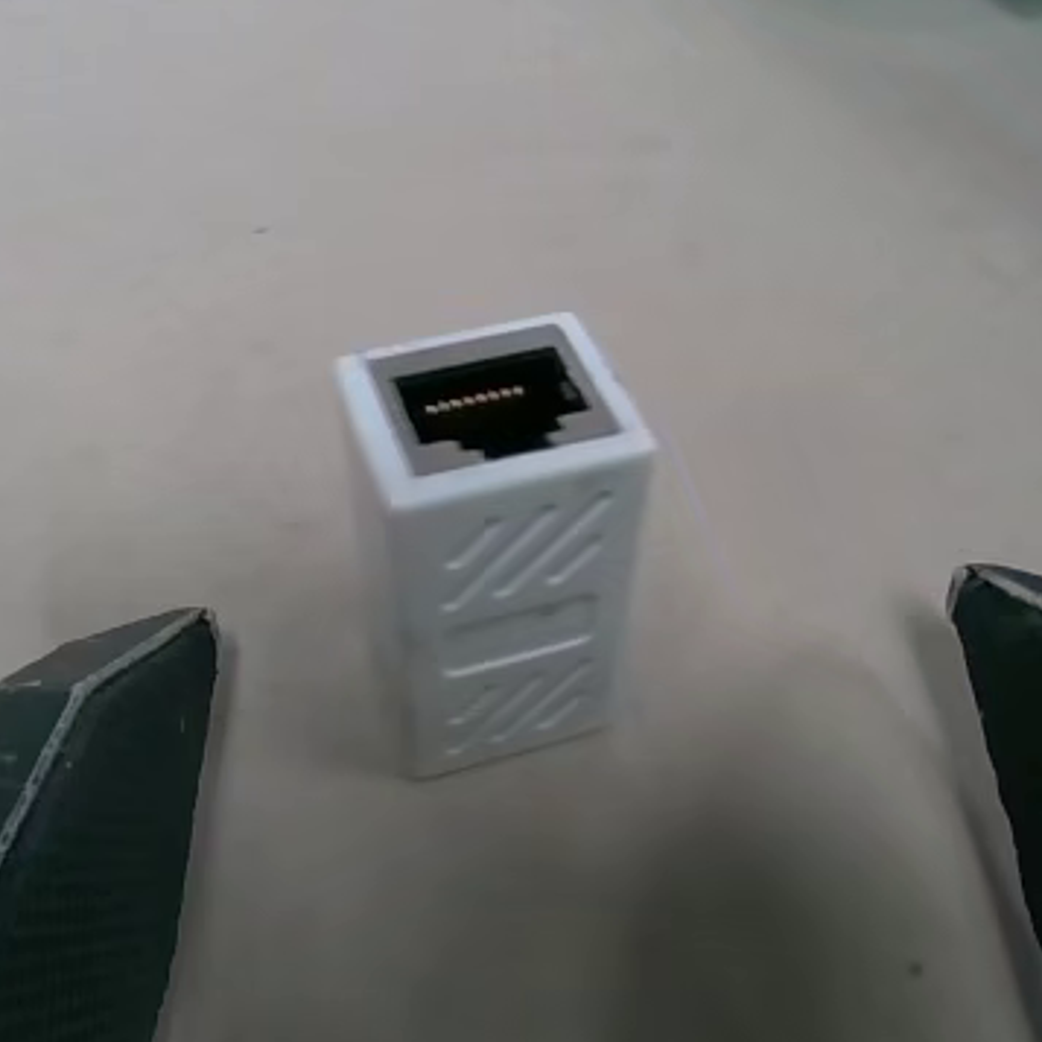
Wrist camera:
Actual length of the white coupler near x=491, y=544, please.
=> 3.7 centimetres
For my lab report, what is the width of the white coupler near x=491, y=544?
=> 2.0 centimetres
